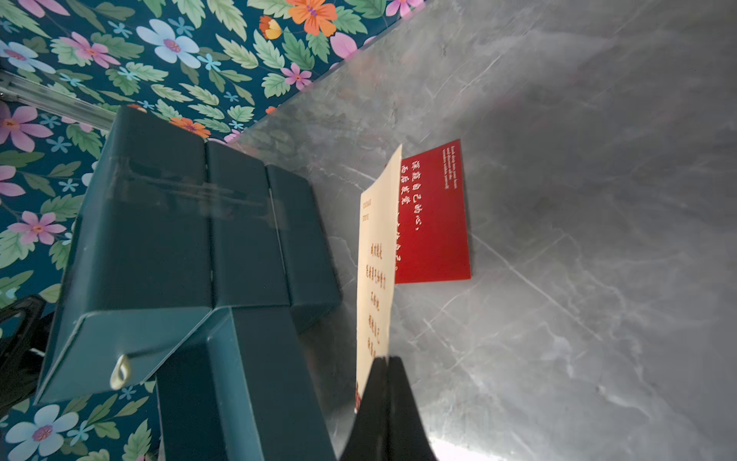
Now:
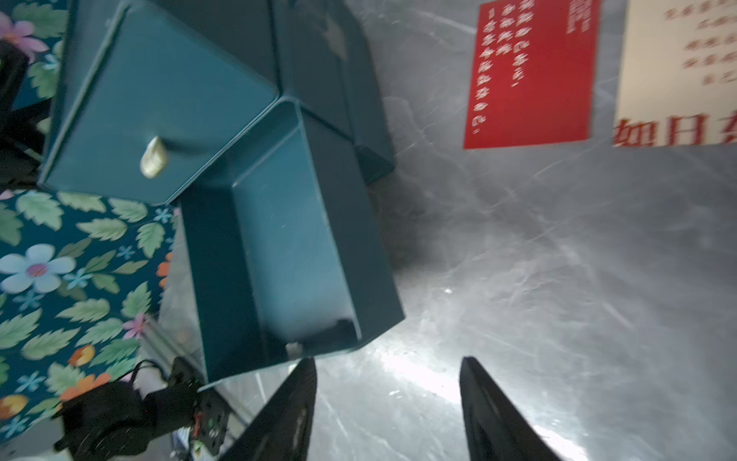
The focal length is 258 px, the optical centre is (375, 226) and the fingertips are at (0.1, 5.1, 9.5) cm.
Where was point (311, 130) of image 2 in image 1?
[241, 322]
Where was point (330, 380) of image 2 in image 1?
out of view
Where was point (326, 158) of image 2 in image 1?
[258, 341]
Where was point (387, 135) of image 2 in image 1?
[333, 271]
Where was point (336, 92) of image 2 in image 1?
[273, 266]
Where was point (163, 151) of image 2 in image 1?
[128, 361]
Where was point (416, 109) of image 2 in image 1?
[352, 248]
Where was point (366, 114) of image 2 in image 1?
[306, 267]
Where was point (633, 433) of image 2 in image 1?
out of view
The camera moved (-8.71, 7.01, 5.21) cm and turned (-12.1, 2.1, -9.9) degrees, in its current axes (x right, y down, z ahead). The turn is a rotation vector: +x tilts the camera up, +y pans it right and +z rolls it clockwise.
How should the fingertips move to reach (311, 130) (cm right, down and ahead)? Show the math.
Match in image 1: (241, 322)
Lens distortion: small, but non-square pixels can throw off triangulation
Depth ≈ 17.6 cm
Right of the camera ≈ -4.4 cm
Down from the camera ≈ -6.1 cm
From the fingertips = (right, down, depth) − fingertips = (-4.4, -6.1, 17.6) − (0.1, 5.1, 9.5) = (-4.5, -11.2, 8.1) cm
Between the fingers? no
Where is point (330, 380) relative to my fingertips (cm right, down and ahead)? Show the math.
Match in image 1: out of view, so can't triangulate
Depth ≈ 30.2 cm
Right of the camera ≈ -5.3 cm
Down from the camera ≈ 16.9 cm
From the fingertips = (right, down, depth) − fingertips = (-5.3, 16.9, 30.2) − (0.1, 5.1, 9.5) = (-5.4, 11.8, 20.7) cm
Between the fingers? no
